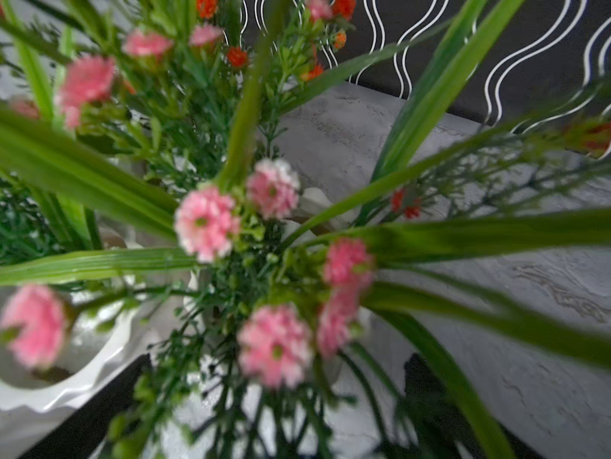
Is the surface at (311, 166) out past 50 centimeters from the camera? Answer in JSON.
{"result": false}

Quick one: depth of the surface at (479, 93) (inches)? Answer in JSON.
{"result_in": 9.9}

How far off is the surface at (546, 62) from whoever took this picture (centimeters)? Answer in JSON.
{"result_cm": 21.6}

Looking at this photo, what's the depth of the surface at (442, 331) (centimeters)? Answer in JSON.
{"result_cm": 17.2}

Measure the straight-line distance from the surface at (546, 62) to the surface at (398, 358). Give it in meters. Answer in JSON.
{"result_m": 0.241}

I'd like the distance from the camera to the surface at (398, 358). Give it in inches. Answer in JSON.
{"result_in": 6.6}

